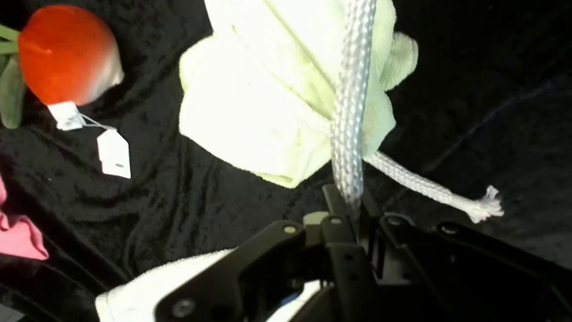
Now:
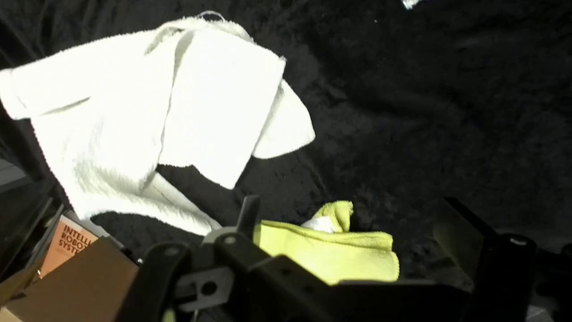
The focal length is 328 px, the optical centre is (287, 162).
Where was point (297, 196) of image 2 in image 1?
out of view
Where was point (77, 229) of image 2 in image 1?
out of view
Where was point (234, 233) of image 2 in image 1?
on the gripper
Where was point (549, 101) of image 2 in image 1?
out of view
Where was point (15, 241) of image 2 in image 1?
out of view
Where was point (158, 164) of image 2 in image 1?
out of view
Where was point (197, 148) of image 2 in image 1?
out of view
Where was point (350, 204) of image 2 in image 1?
out of view
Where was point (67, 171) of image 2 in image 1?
out of view
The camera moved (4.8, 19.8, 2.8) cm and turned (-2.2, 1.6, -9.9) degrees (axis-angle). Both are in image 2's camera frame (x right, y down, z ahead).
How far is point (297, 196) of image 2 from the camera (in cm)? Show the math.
In image 1: out of view, so can't triangulate
Depth by eye ≈ 34.5 cm
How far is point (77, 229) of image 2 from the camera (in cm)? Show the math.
In image 1: out of view, so can't triangulate
Depth by eye ≈ 86.9 cm
